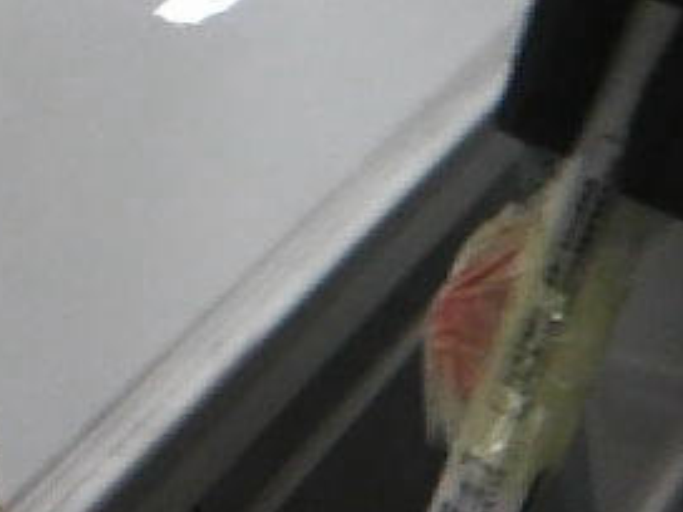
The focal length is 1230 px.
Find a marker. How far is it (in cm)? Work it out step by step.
Pixel: (583, 247)
Edge pixels: (491, 354), (587, 393)
Apparent size = sqrt((587 - 491)^2 + (393 - 354)^2) = 104 px
Actual size ≈ 1.6 cm
Depth = focal length * actual size / apparent size = 1230 * 1.6 / 104 = 18.9 cm
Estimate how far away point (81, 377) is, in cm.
33.9
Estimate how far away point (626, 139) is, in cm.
17.4
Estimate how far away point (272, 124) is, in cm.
38.8
